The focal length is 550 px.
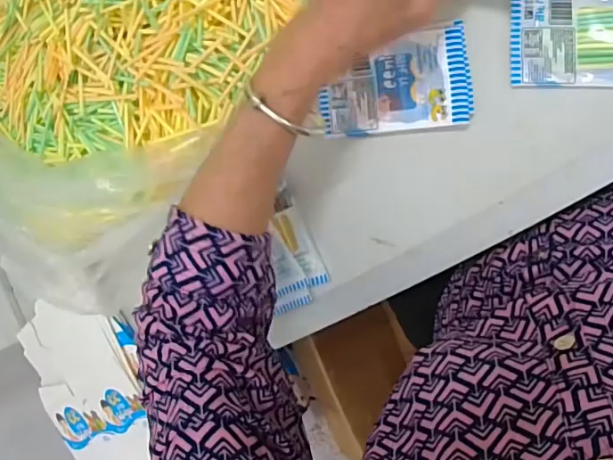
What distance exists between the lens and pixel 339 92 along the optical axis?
392mm

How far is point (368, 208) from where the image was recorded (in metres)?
0.41

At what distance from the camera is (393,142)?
1.252 feet

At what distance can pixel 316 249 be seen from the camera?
1.424 ft

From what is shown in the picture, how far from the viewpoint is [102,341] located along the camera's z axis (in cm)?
57.9

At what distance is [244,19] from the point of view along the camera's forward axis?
1.348 feet

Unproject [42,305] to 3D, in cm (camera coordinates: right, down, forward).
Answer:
(-34.7, 10.5, 64.5)

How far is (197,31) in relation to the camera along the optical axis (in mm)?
407

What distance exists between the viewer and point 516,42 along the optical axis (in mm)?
324

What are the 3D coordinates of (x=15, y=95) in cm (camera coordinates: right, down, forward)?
(-29.3, -11.3, 47.0)

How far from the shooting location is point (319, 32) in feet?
0.89

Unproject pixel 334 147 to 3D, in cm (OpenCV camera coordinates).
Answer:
(2.1, -6.1, 40.5)
